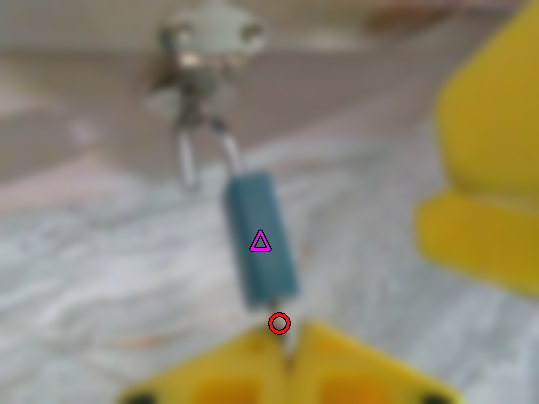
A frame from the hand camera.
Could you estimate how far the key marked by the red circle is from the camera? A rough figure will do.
About 0.09 m from the camera.
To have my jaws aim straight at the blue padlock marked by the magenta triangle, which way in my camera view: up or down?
Should be up.
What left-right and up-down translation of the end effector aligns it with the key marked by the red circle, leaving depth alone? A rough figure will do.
I'd say 0.00 m left and 0.01 m up.
